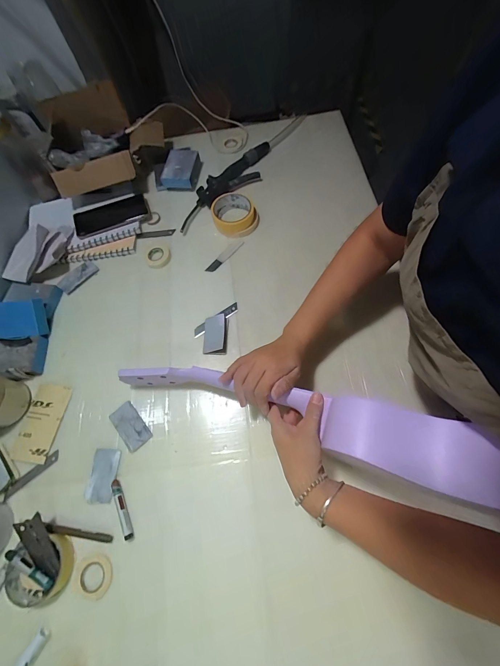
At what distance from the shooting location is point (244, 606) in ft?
1.278

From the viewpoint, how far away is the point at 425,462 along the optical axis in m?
0.276

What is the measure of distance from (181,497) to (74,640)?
20.5cm

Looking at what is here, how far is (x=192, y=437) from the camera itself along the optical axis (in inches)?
18.37

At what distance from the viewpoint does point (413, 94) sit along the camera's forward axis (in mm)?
1425

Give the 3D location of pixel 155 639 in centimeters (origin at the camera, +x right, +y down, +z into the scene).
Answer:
(-12.0, 39.0, 36.8)

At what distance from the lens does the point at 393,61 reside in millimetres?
1357

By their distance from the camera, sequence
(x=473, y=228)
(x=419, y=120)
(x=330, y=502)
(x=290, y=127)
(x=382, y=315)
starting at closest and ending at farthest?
(x=473, y=228) → (x=330, y=502) → (x=382, y=315) → (x=290, y=127) → (x=419, y=120)

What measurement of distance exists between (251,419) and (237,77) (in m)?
0.882

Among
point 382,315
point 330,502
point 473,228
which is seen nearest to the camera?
point 473,228

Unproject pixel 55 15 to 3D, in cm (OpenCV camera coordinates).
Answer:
(-38.2, -62.4, 56.7)

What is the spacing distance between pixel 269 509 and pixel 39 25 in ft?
3.211

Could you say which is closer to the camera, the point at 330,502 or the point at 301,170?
the point at 330,502

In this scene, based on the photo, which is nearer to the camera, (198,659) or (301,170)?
(198,659)

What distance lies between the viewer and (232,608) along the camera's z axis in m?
0.388

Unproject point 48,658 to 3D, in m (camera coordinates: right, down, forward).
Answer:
(-0.255, 0.413, 0.366)

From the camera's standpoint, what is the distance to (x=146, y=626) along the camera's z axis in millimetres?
373

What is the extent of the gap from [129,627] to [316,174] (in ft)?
3.162

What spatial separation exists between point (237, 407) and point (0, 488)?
39.2cm

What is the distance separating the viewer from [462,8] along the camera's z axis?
129.5cm

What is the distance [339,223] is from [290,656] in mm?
940

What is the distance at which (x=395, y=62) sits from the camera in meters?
1.360

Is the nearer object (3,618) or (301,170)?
(3,618)
